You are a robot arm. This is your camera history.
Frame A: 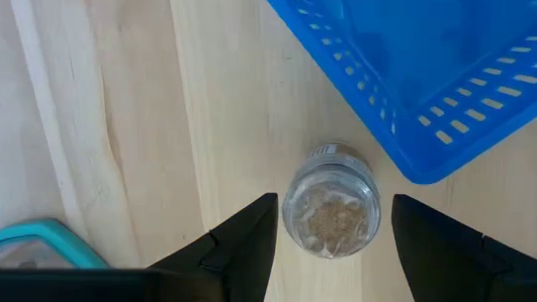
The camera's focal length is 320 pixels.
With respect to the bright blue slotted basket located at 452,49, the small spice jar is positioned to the left in the frame.
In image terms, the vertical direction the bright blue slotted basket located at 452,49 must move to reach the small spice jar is down.
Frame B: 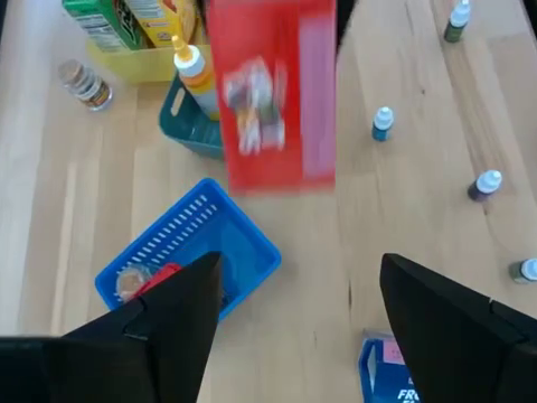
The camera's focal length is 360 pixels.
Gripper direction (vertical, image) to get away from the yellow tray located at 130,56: down.
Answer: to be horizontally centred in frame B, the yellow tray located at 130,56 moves right.
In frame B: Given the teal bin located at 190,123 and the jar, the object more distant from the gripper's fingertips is the jar.
